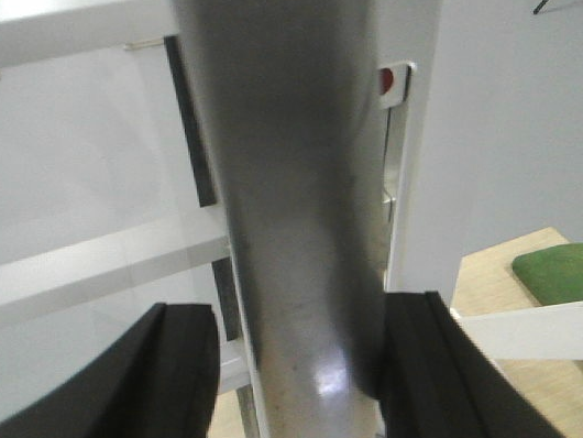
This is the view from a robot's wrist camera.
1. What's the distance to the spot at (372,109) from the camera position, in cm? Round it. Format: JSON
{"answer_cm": 8}
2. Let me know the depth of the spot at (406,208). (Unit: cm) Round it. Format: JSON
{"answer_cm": 25}
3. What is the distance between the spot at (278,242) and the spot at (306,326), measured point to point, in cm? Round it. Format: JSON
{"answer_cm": 2}
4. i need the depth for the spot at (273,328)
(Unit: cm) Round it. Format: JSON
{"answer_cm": 10}
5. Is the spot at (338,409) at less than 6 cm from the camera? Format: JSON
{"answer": false}
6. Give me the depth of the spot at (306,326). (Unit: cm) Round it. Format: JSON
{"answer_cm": 10}
